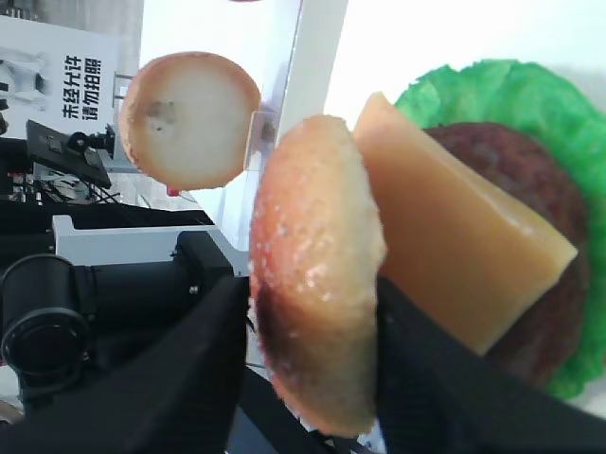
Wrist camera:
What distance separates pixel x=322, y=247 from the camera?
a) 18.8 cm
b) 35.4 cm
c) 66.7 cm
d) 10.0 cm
d
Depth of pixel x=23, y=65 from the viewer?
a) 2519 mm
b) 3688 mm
a
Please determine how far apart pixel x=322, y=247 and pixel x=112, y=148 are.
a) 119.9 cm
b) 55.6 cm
a
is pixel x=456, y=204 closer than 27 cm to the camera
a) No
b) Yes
b
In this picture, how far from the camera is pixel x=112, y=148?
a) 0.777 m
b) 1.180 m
b
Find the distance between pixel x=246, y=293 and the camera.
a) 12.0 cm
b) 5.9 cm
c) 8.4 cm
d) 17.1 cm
a
